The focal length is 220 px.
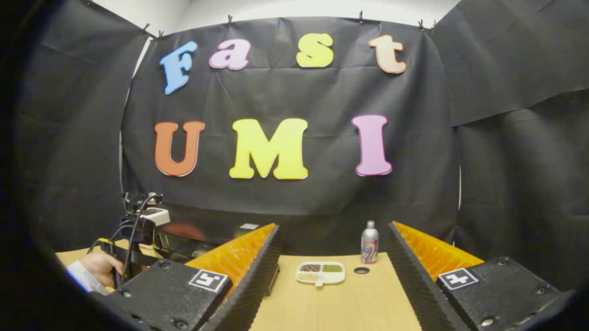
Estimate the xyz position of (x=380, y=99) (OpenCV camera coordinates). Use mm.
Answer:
(392, -344, 881)

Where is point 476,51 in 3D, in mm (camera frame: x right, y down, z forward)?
(748, -531, 510)

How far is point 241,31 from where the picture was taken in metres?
0.942

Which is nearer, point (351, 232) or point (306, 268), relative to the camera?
point (306, 268)

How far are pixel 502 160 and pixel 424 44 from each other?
838 mm

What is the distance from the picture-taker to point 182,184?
0.921m

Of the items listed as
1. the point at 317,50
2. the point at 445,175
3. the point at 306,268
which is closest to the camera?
the point at 306,268

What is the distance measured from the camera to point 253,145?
936mm

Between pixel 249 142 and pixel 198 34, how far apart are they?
0.845 m

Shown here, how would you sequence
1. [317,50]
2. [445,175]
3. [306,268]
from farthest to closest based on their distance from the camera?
[317,50]
[445,175]
[306,268]

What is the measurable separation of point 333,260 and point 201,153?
0.769 m

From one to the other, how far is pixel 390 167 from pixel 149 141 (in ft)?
3.960

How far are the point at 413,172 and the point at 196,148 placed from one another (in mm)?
1019

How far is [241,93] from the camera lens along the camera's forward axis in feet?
3.100

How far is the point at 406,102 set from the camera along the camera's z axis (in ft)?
2.776

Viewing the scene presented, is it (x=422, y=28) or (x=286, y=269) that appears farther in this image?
(x=422, y=28)

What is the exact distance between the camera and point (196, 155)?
3.062ft

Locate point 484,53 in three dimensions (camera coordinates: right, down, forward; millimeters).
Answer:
(746, -497, 468)

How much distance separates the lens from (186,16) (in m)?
1.354

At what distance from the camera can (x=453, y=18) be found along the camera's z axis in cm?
56.9

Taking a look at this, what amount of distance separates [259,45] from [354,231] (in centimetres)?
114.1

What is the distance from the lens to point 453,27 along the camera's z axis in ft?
1.959

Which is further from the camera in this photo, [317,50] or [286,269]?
[317,50]
